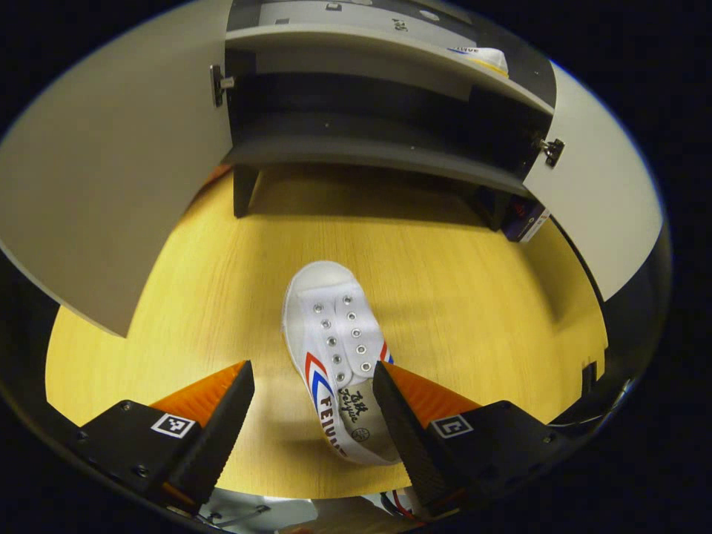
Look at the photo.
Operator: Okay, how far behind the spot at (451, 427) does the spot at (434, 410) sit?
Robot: 2.1 cm
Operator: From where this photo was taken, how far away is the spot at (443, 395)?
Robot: 10.1 cm
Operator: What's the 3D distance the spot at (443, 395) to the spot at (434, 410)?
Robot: 1.6 cm
